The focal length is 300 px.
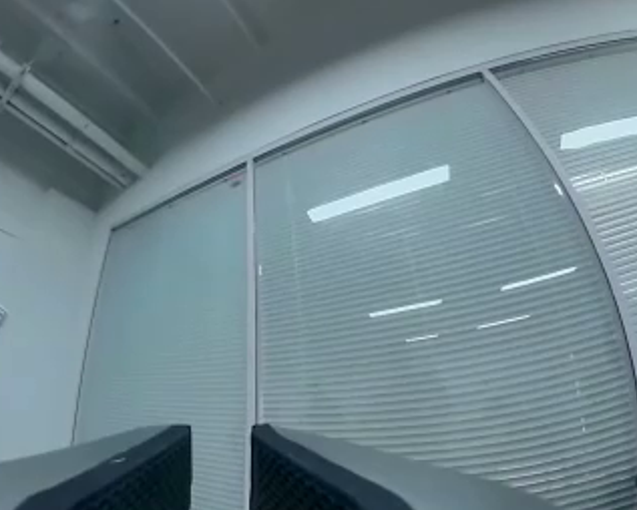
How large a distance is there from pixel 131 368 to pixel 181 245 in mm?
648

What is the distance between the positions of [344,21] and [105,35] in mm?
1717

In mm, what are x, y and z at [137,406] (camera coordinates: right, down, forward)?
(-746, 662, 1057)

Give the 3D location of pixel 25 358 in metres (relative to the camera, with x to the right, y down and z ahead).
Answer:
(-1.518, 0.548, 1.072)

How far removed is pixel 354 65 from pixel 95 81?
1.994m

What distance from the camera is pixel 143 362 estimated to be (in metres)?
1.152

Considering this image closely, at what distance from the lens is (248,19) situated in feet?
6.098

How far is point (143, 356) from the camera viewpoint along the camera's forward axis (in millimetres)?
1168

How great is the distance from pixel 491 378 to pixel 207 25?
2553mm

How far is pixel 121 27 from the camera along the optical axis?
1.681m

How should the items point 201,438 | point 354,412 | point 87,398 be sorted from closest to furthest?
point 354,412, point 201,438, point 87,398

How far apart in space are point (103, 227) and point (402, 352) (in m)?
1.994

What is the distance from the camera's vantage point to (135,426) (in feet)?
3.324

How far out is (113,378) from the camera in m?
1.172

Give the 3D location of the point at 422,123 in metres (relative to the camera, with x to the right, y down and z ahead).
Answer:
(0.425, -0.510, 1.199)

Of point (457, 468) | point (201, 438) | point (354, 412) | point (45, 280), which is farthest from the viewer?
point (45, 280)

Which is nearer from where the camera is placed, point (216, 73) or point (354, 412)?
point (354, 412)

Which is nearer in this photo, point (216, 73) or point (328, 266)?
point (328, 266)

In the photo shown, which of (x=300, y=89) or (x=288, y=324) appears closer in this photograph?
(x=288, y=324)

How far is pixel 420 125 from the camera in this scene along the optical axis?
1198mm

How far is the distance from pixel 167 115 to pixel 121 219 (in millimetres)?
977

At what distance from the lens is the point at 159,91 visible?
2160 millimetres

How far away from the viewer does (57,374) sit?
3.971ft
